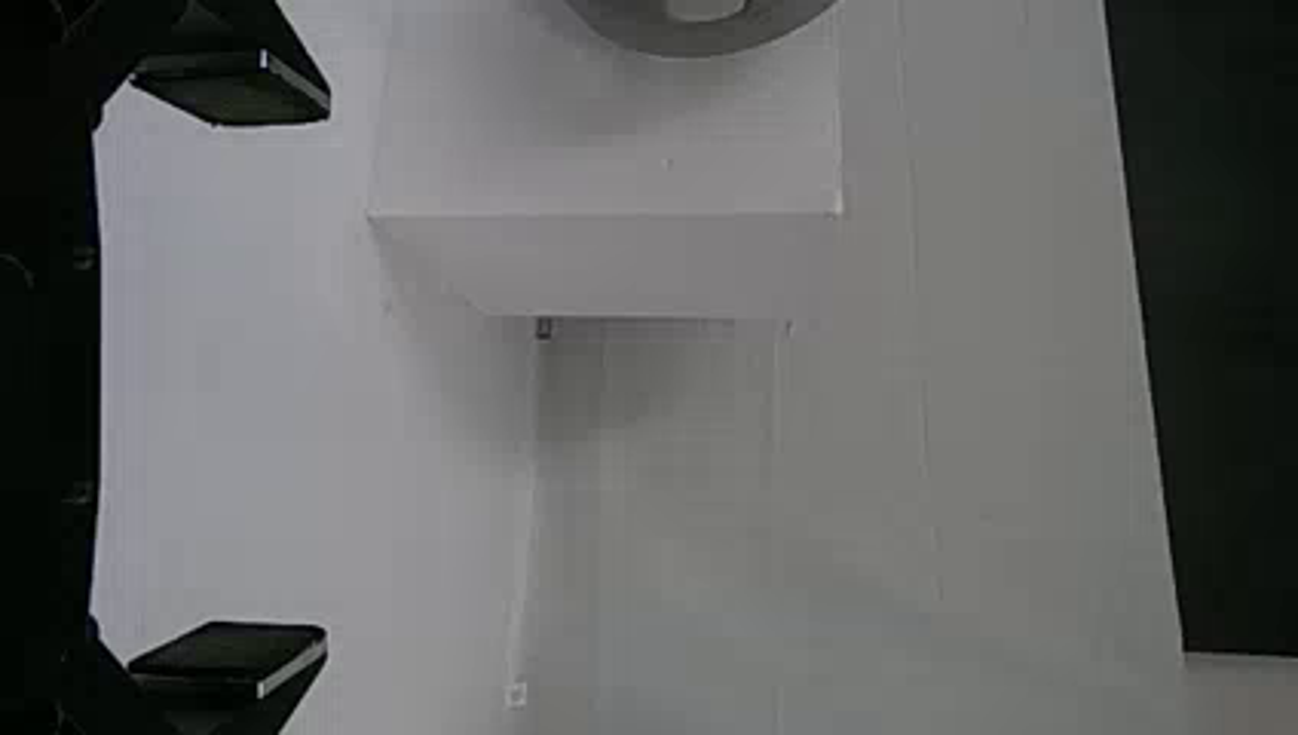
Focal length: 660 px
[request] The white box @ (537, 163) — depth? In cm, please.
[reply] 55.4 cm
